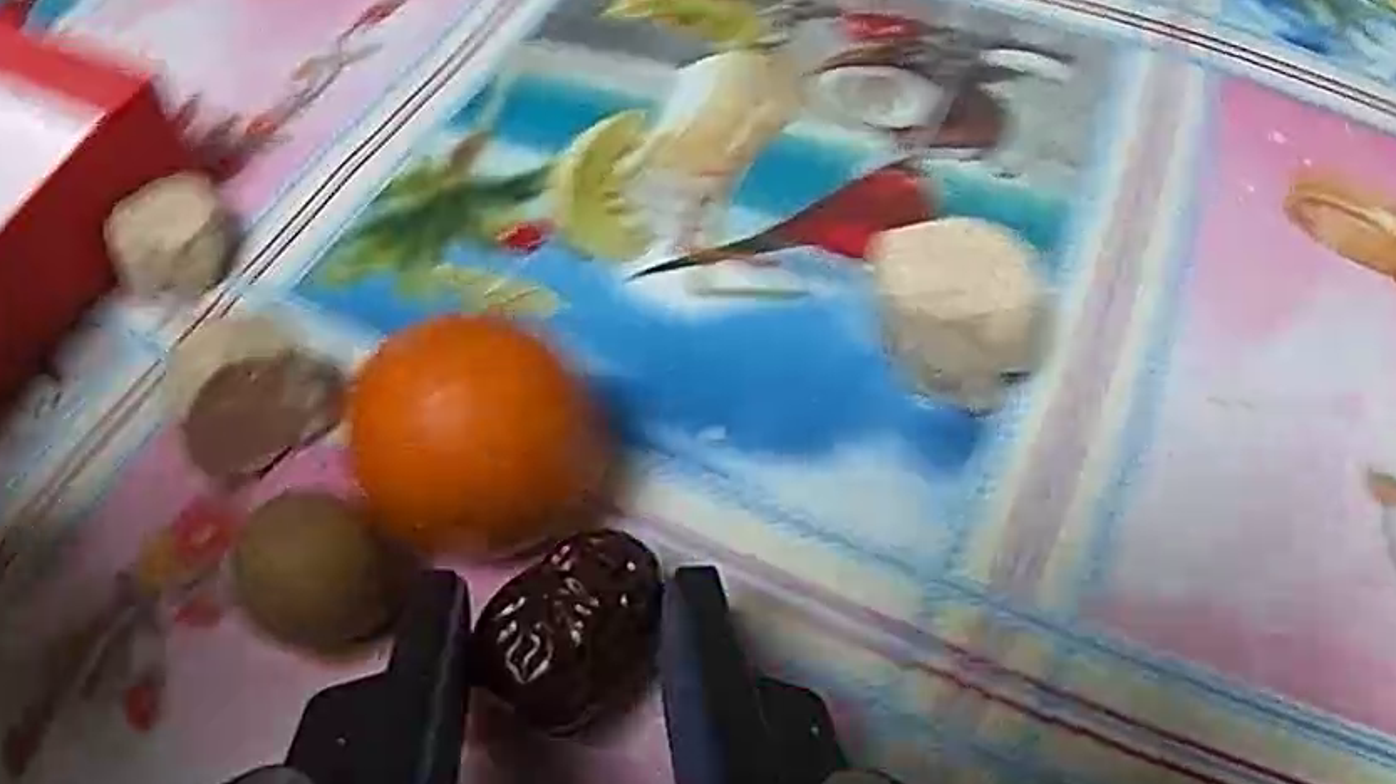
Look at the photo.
**Question:** Would turning the camera right reduce the error in centring the brown kiwi? Format: JSON
**Answer:** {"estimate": "no"}

**Question:** A tray lid slides in from the camera's right side. Which is hidden first: the dark red date or the brown kiwi? Format: JSON
**Answer:** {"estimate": "the dark red date"}

